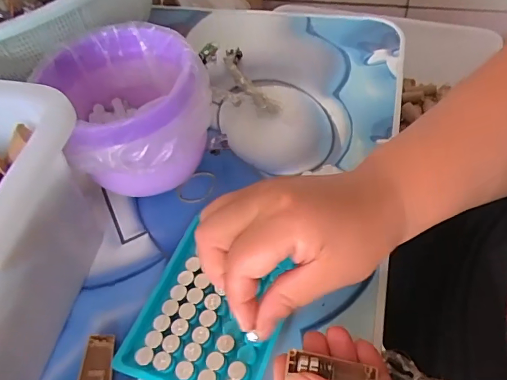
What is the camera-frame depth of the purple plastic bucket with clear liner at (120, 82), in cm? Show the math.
Edges: (31, 79), (209, 79)
Physical span across the line of sight ~ 13.5 cm
Span in the image = 209 - 31 = 178 px
Focal length ~ 420 px
Depth = focal length * physical span / span in the image = 420 * 13.5 / 178 = 31.9 cm
